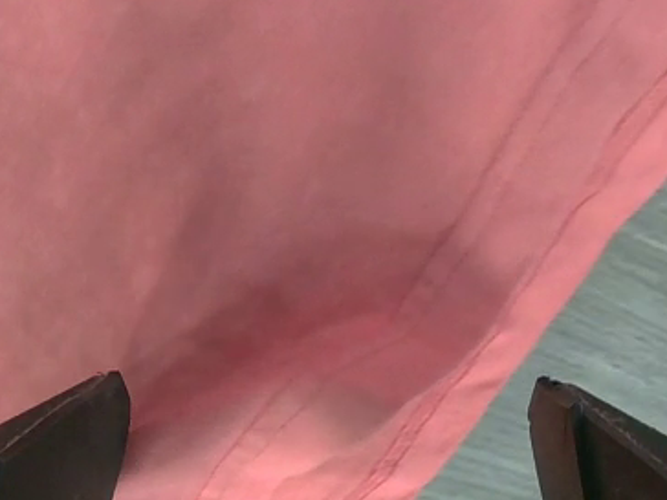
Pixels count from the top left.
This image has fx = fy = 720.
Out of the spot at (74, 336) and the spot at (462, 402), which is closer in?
Closer: the spot at (74, 336)
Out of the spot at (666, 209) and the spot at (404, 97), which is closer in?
Closer: the spot at (404, 97)
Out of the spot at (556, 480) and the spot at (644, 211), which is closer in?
Closer: the spot at (556, 480)
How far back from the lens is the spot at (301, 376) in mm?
Roughly 144 mm from the viewpoint.
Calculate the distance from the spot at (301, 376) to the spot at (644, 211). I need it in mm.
Around 97 mm, point to point.
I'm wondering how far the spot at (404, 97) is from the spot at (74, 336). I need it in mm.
Straight line: 86 mm.
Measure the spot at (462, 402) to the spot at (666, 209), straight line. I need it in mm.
I'd say 70 mm.
